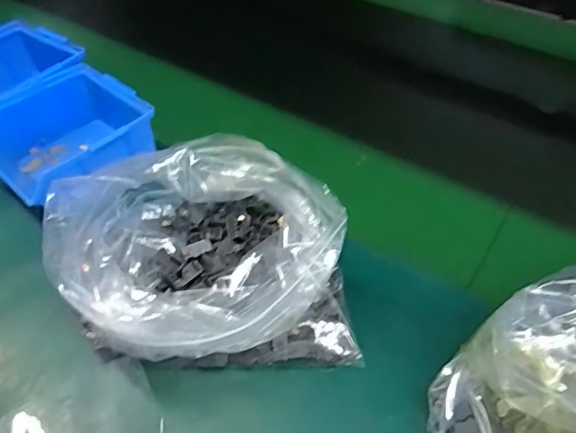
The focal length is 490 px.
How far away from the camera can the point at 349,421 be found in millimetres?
326

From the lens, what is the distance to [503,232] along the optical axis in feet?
1.508

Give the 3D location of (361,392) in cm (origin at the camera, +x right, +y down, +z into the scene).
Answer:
(5.0, 12.0, 33.8)

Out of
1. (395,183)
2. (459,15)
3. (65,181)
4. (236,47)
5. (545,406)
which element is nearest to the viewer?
(545,406)

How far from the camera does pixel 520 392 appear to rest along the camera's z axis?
26.5 centimetres

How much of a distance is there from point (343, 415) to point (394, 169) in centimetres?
27.2

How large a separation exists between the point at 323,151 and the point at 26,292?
0.315m

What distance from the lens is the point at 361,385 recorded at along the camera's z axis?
34.1 cm

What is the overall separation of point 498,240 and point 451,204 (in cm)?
5.7

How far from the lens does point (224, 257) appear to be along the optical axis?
36.3 centimetres

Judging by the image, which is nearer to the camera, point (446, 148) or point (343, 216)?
point (343, 216)

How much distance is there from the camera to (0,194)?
0.466 m

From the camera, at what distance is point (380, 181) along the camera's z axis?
1.660ft

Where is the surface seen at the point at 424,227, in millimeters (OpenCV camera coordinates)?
(129, 10, 464)

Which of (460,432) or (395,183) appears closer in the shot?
(460,432)

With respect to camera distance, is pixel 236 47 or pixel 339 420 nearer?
pixel 339 420

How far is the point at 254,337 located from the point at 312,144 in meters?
0.284

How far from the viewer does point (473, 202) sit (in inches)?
19.07

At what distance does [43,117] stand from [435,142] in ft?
1.541

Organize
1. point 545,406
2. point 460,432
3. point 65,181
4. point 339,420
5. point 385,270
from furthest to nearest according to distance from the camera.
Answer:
point 385,270
point 65,181
point 339,420
point 460,432
point 545,406

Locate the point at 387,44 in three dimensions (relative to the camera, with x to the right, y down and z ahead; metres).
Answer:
(0.164, -0.282, 0.805)

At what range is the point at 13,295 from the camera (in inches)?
15.84

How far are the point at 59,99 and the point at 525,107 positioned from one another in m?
0.524
